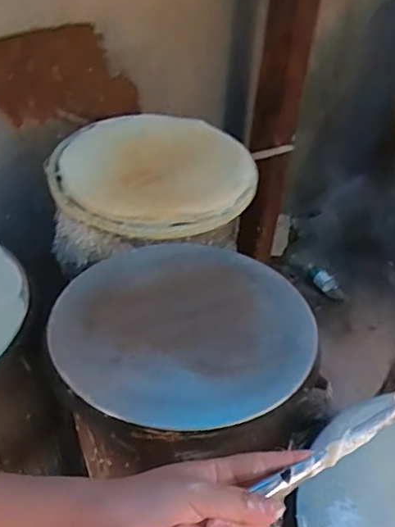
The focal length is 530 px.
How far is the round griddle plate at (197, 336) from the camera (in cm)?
75.9
